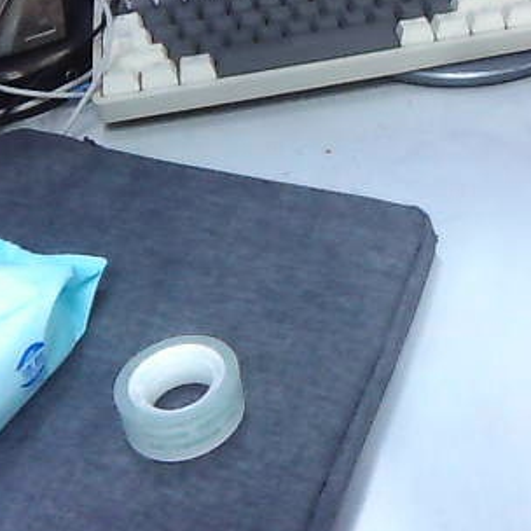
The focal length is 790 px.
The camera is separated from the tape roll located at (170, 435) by 28.3 cm.
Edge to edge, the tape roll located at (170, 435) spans 4.4 cm.
